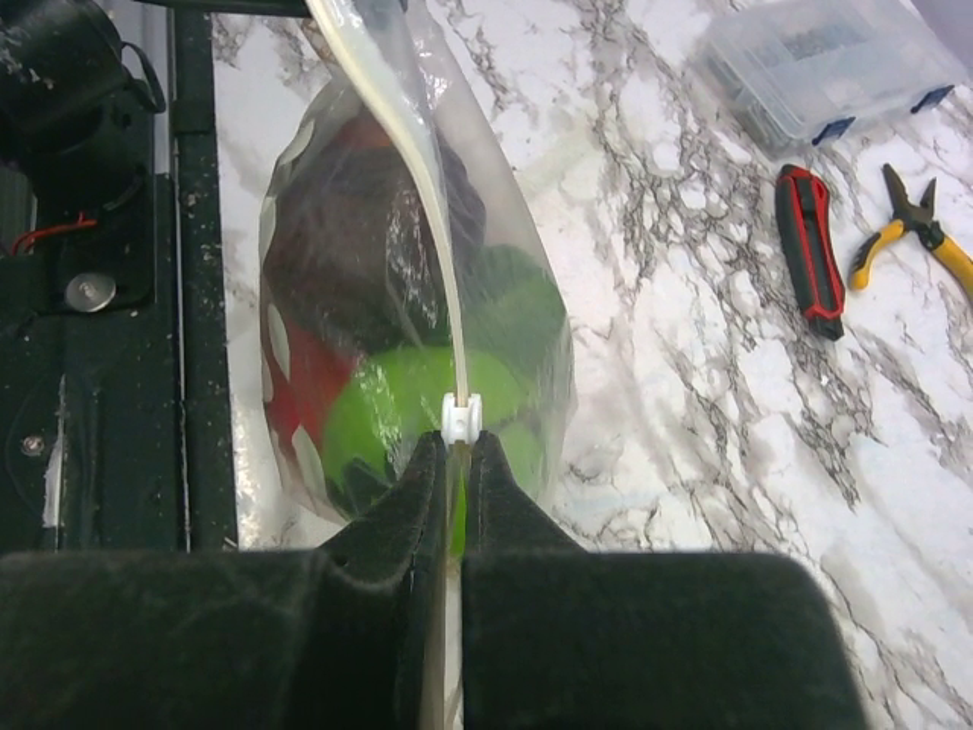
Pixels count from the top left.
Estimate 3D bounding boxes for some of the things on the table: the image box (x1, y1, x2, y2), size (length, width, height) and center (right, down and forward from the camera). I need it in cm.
1. red black utility knife: [775, 164, 845, 341], [14.7, 4.0, 1.9], [24.6, -8.8, 45.4] cm

